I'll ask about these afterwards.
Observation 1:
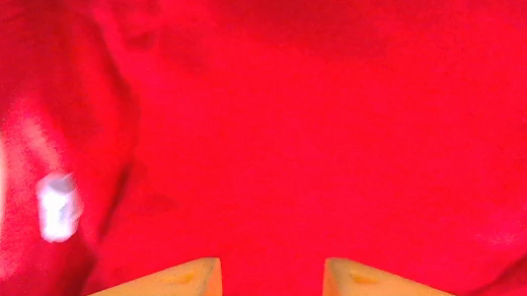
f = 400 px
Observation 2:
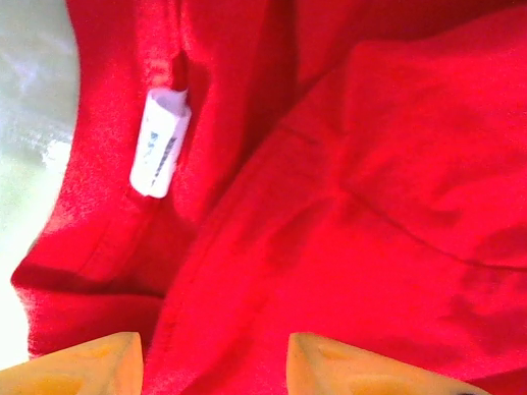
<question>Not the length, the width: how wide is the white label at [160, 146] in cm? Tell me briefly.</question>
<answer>roughly 1.2 cm</answer>
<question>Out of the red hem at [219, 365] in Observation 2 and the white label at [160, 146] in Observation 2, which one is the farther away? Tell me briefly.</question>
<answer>It's the red hem.</answer>
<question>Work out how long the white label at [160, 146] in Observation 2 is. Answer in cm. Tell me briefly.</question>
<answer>It measures roughly 3.3 cm.</answer>
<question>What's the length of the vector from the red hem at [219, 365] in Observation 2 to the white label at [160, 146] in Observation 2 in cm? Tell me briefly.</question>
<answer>The distance is about 8.5 cm.</answer>
